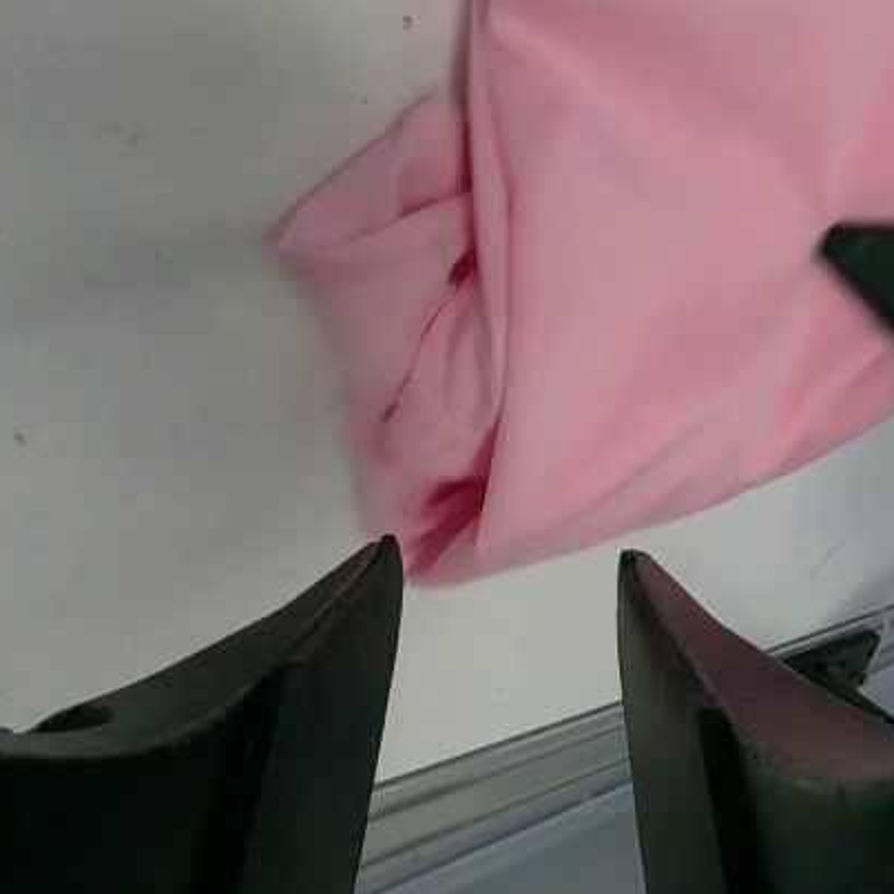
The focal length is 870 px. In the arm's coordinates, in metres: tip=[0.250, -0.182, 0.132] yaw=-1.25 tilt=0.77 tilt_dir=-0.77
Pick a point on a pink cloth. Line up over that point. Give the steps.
Pink cloth: pixel (596, 337)
Spot straight below the gripper: (219, 342)
Offset right in the picture ≈ 0.099 m
Offset up in the picture ≈ -0.013 m
Picture right, in the arm's axes = (cos(yaw), sin(yaw)) = (cos(-1.25), sin(-1.25)) = (0.315, -0.949)
Picture up, in the arm's axes = (-sin(yaw), cos(yaw)) = (0.949, 0.315)
Move = offset right × picture right + offset up × picture up = 0.099 × (0.315, -0.949) + (-0.013) × (0.949, 0.315) = (0.019, -0.098) m
Target = tip + move = (0.250, -0.182) + (0.019, -0.098) = (0.269, -0.280) m
Length of the move = √(0.019² + (-0.098)²) = 0.100 m
Lined up before moving (within 0.02 m)? 0.100 ≥ 0.02, so no
